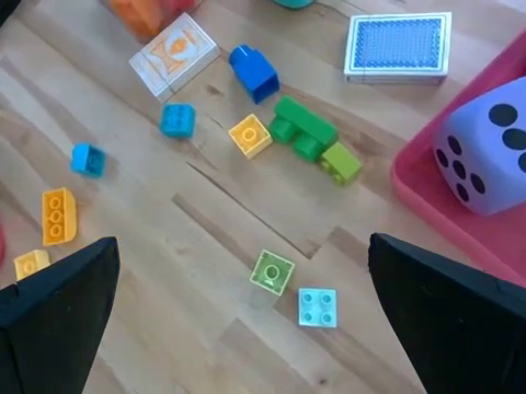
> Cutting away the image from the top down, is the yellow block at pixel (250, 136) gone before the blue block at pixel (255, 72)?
no
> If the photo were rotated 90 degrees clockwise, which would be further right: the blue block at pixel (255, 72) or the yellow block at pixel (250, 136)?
the blue block
